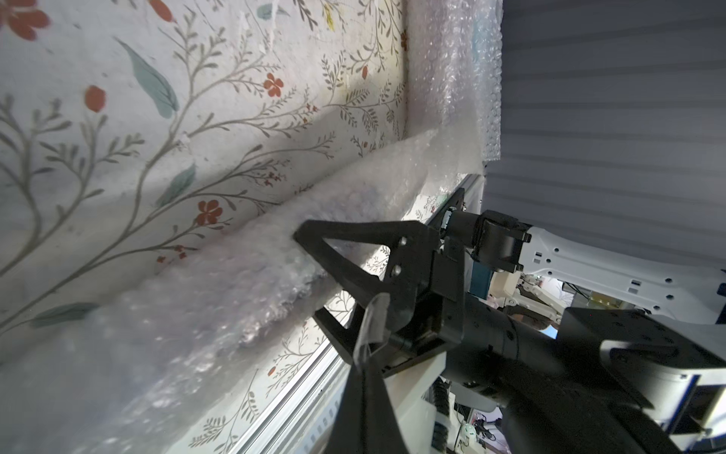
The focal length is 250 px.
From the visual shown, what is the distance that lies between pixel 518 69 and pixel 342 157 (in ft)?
1.866

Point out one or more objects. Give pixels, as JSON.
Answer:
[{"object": "roll", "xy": [196, 299]}]

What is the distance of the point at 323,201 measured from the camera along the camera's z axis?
0.177 metres

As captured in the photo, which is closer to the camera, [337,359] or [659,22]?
[337,359]

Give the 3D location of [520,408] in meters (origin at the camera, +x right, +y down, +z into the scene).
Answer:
(0.083, 0.090, 0.134)

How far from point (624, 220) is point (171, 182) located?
83.7cm

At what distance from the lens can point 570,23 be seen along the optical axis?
49.1cm

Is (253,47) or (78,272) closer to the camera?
(78,272)

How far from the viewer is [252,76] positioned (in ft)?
0.513

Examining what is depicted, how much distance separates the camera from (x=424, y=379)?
130 mm

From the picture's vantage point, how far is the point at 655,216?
551 millimetres

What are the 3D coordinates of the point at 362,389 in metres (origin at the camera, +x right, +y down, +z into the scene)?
(0.000, 0.046, 0.077)

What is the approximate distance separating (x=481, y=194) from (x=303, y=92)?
2.137ft

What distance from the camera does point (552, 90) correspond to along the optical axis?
1.822ft

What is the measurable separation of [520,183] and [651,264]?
41.6 cm

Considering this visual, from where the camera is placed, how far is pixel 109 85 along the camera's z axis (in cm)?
11.0

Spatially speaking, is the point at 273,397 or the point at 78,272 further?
the point at 273,397

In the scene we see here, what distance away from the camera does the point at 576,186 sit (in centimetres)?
61.2
